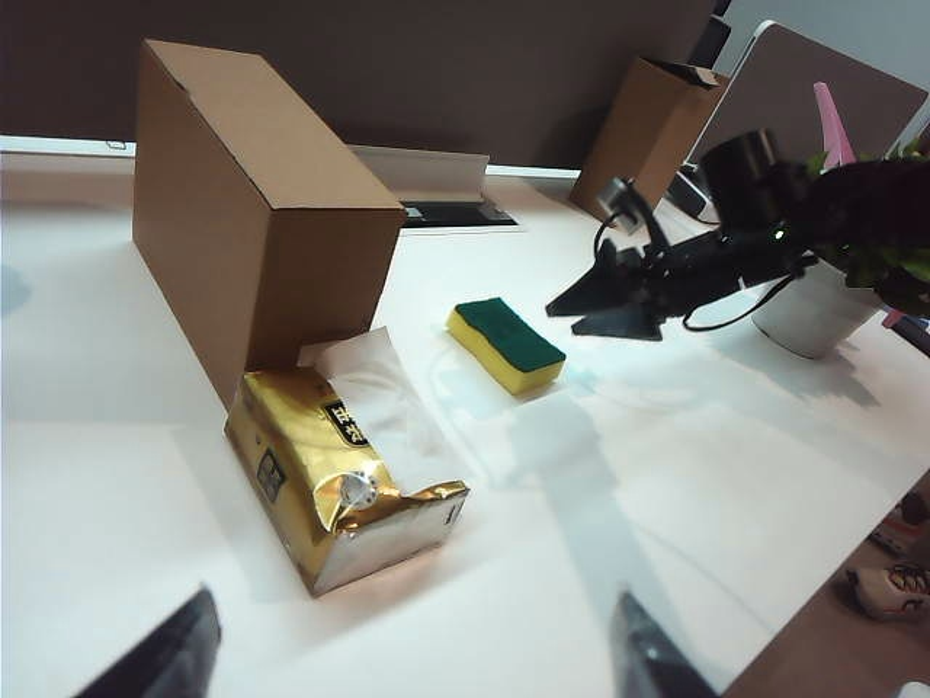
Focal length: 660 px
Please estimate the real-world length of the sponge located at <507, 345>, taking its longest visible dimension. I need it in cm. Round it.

12 cm.

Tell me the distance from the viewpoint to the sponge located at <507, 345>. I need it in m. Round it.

0.62 m.

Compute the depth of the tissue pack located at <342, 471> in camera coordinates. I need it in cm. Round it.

38 cm.

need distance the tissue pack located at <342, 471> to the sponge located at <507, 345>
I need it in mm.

272 mm.

